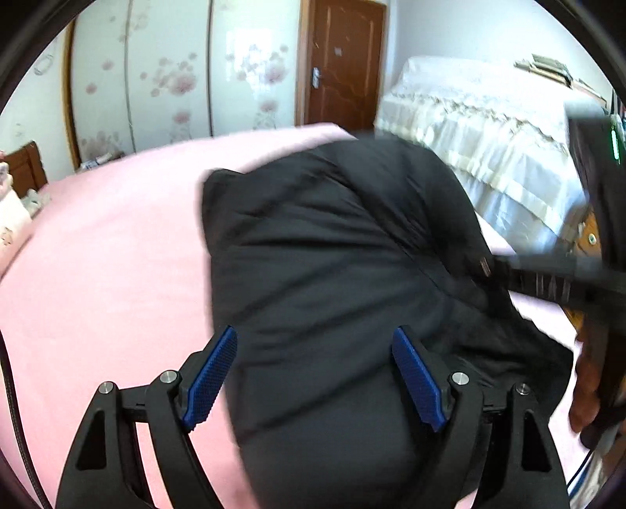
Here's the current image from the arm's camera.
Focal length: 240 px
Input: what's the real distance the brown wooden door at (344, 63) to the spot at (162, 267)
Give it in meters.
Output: 2.78
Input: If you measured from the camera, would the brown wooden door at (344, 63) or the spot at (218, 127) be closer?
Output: spot at (218, 127)
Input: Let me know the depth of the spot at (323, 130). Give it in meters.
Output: 1.11
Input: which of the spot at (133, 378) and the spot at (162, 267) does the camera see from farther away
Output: spot at (162, 267)
